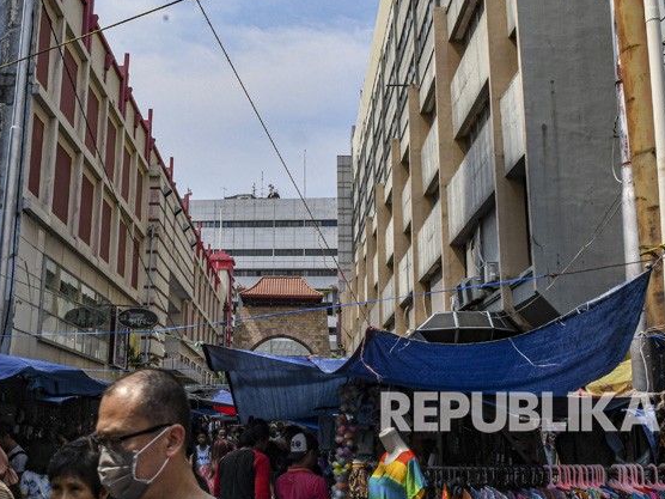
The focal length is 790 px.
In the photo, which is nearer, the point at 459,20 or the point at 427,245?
the point at 459,20

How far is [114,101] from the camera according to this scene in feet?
71.1

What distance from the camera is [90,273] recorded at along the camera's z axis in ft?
65.7

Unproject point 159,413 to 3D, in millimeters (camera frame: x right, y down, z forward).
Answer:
(-502, 476, 2288)

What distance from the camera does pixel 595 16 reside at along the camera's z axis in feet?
46.7

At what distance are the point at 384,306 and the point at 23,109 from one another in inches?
761

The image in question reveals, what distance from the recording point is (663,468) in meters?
5.86

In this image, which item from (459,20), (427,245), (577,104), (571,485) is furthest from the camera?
(427,245)

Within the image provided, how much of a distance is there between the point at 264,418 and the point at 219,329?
37.5 m

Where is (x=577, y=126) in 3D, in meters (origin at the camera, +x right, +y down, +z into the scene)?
(4.13, -2.09, 13.69)

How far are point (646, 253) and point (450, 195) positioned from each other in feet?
43.5

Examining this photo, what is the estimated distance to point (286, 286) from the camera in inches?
1975

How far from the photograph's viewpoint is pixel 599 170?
13.6m

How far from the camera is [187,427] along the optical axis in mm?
2355

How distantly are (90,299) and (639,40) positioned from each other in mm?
16149

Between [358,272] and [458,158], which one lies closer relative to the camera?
[458,158]

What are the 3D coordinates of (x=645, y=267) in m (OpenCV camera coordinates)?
(2.46, 0.14, 6.41)

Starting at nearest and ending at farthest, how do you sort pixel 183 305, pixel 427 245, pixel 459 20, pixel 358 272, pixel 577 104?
1. pixel 577 104
2. pixel 459 20
3. pixel 427 245
4. pixel 183 305
5. pixel 358 272

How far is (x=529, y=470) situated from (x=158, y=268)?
23149 millimetres

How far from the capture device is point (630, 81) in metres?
6.73

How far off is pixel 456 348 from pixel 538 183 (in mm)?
7633

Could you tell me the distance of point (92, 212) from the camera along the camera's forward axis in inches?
800

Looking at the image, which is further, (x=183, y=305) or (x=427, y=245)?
(x=183, y=305)
